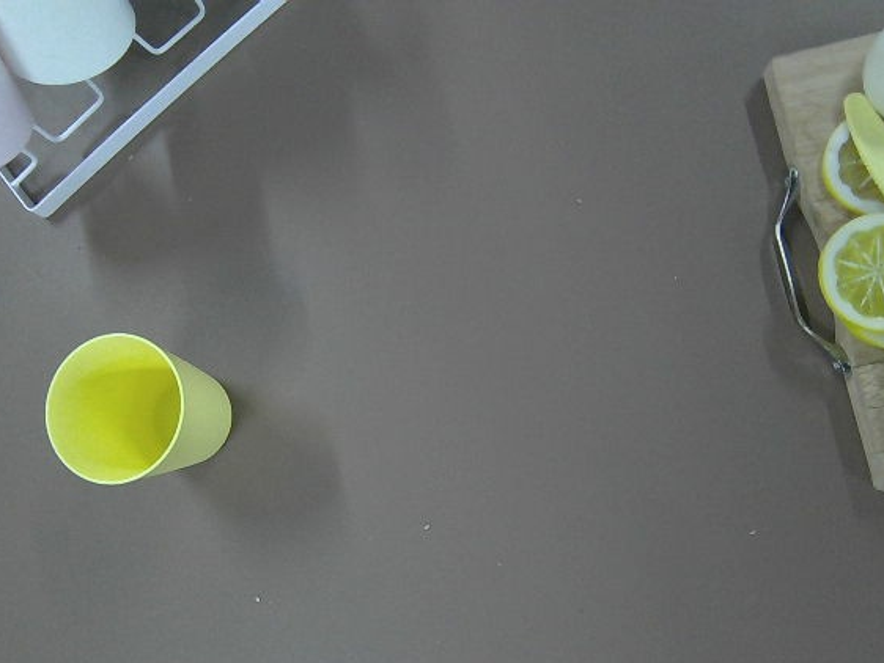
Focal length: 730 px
A grasp on the yellow cup at 131,407 requires a jaw opening of about 0.094 metres.
In this image, the depth of the yellow cup at 131,407 is roughly 0.425 metres.
